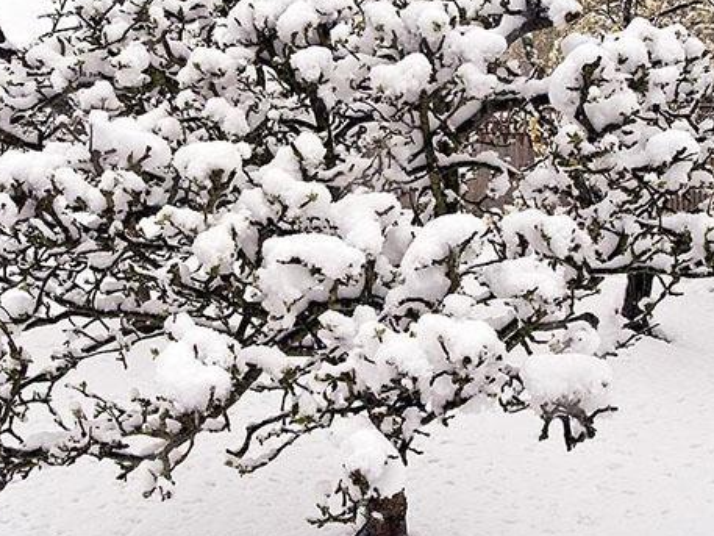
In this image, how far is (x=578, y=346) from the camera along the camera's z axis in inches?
145

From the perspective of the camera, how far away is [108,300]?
4.91 m

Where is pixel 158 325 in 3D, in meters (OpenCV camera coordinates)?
(-1.24, 0.36, 5.03)

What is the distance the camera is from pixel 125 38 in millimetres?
5173

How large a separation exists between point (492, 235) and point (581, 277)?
2.43ft

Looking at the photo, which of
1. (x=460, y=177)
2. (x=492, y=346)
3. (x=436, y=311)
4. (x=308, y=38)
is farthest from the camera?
(x=460, y=177)

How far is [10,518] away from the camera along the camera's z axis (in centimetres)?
772

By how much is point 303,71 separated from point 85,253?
1.55 m

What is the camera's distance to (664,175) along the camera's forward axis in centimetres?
436

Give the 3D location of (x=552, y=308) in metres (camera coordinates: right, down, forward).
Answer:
(0.88, 0.18, 3.66)

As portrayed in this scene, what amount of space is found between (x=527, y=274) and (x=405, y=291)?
1.81ft

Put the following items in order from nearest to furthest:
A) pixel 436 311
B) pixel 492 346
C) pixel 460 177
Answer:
pixel 492 346, pixel 436 311, pixel 460 177

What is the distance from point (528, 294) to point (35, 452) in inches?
102

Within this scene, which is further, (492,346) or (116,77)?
(116,77)

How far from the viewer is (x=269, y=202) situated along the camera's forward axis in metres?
3.68

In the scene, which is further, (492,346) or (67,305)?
(67,305)

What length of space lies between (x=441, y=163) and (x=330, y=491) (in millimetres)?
2098

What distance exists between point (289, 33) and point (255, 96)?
61 centimetres

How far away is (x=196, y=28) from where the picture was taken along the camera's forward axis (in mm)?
5497

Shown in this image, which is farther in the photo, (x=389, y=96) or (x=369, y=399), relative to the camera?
(x=389, y=96)

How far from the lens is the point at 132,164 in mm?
3784

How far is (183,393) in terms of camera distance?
2.91 m

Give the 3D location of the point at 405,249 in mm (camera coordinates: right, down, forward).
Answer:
(234, -90, 3910)
